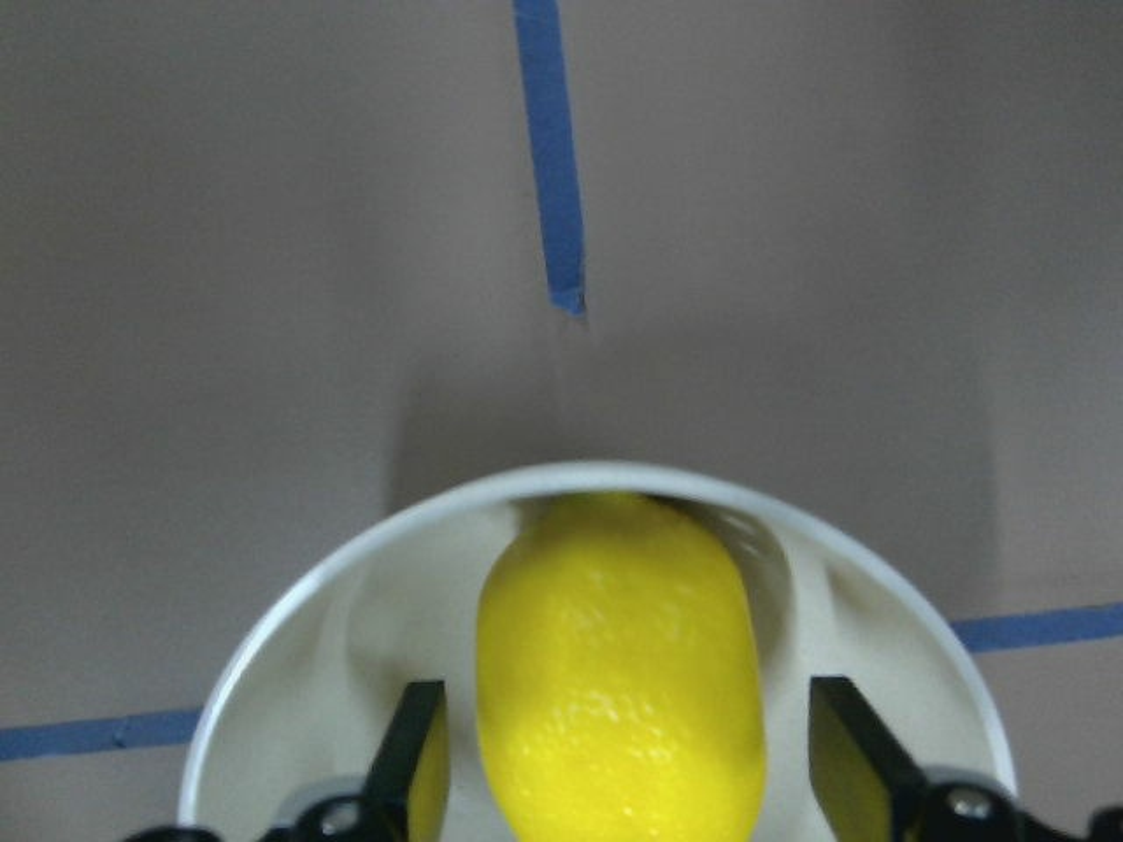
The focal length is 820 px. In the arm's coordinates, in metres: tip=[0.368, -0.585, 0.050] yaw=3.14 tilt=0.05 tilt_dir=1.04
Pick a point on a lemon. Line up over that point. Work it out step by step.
Lemon: pixel (618, 667)
Spot straight below the gripper: (625, 714)
Gap right in the image ≈ -0.001 m
Gap up in the image ≈ 0.013 m
Image right, in the arm's axes = (cos(yaw), sin(yaw)) = (cos(3.14), sin(3.14)) = (-1.000, 0.002)
Image up, in the arm's axes = (-sin(yaw), cos(yaw)) = (-0.002, -1.000)
Move = gap right * image right + gap up * image up = -0.001 * (-1.000, 0.002) + 0.013 * (-0.002, -1.000) = (0.001, -0.013) m
New position = tip + move = (0.368, -0.585) + (0.001, -0.013) = (0.369, -0.598) m
Distance to move = sqrt(0.001^2 + (-0.013)^2) = 0.013 m
Lined up before moving (within 0.02 m)? 0.013 < 0.02, so yes
